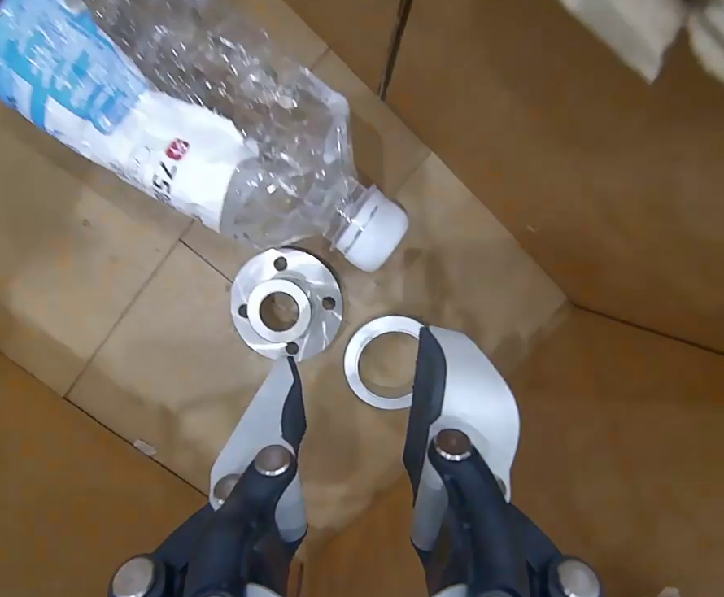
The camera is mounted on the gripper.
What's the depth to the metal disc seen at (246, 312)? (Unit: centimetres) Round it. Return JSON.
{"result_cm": 20}

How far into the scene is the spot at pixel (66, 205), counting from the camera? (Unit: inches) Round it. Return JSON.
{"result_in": 8}

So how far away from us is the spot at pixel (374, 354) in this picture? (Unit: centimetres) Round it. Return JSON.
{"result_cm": 21}

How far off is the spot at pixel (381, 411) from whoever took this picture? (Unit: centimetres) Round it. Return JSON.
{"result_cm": 22}

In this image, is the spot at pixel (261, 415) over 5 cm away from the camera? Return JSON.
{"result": true}

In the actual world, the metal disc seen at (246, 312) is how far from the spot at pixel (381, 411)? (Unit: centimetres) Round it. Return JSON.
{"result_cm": 9}

